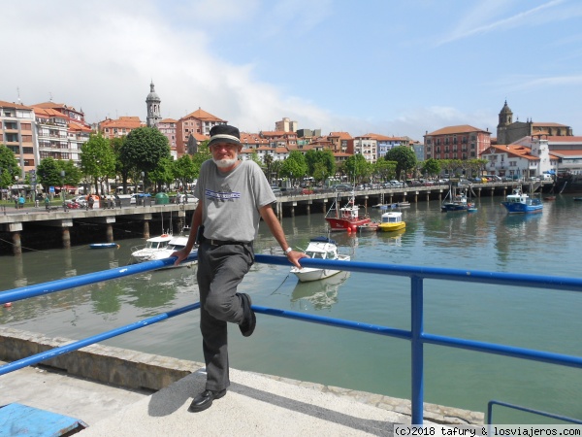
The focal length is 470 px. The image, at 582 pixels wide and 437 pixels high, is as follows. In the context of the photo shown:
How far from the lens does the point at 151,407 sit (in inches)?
124

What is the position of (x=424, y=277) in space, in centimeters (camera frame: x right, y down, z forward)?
(77, 34, 268)

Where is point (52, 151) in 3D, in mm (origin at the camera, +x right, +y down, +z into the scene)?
(-40445, -11450, 79250)

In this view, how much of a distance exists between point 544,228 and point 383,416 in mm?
44380

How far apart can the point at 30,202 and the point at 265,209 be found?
182 feet

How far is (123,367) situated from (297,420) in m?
2.61

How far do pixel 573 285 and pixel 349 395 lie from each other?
217 cm

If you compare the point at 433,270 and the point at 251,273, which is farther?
the point at 251,273

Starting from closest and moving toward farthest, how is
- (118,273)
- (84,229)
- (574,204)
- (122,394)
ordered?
(118,273) < (122,394) < (84,229) < (574,204)

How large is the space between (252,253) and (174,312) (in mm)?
832

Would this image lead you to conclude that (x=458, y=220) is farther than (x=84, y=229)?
Yes

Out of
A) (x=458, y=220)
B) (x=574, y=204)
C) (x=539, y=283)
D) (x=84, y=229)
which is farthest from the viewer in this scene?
(x=574, y=204)

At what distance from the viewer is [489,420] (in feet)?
10.6

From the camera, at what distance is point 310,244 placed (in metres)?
25.1

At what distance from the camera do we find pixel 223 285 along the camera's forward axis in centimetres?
299

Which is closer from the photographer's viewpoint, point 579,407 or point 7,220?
point 579,407

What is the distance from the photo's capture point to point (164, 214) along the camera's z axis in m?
42.1

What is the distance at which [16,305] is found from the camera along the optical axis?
752 inches

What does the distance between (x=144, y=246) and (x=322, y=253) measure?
16.0 meters

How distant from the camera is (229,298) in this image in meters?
2.98

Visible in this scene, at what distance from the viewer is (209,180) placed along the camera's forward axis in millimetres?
3320

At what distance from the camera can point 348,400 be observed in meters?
3.23

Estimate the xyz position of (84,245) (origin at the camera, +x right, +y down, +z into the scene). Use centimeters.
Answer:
(-1568, 203, 3550)
